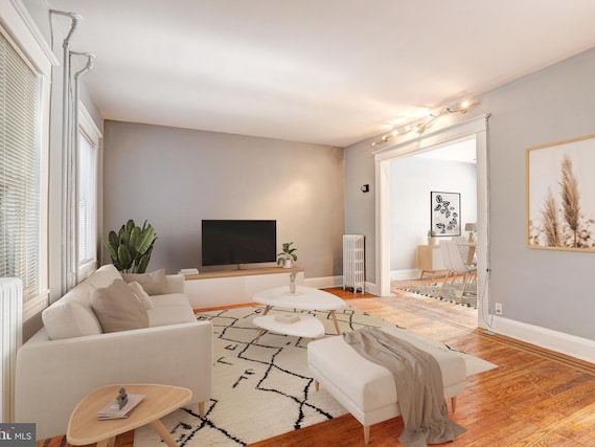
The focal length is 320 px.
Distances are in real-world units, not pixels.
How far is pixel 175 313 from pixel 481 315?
324 centimetres

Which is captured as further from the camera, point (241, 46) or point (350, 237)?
point (350, 237)

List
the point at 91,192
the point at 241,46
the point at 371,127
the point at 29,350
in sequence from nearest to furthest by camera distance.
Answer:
the point at 29,350 → the point at 241,46 → the point at 91,192 → the point at 371,127

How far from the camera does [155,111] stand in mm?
4112

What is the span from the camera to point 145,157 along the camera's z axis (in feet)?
15.1

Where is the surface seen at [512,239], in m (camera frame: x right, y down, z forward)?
(2.23, 0.16, 3.25)

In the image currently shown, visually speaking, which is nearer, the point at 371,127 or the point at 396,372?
the point at 396,372

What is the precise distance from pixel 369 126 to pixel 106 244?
12.9ft

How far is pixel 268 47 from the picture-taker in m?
2.62

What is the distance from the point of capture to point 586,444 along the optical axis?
1687 mm

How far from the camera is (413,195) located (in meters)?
7.01

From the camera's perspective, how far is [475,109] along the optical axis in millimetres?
3611

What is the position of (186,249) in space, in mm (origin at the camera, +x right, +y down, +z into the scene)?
(-1701, 402, 4834)

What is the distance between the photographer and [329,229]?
19.5 ft

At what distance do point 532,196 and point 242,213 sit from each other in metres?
3.86

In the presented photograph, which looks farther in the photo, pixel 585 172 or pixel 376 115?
pixel 376 115

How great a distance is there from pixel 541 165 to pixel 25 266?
4.23 meters

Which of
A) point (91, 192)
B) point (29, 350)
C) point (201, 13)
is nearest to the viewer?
point (29, 350)

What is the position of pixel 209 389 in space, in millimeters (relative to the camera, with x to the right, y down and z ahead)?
(-536, 1015, 1922)

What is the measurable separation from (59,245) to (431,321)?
12.7ft

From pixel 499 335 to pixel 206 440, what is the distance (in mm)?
3060

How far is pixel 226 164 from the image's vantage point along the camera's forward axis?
5092mm

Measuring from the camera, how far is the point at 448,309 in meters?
4.39
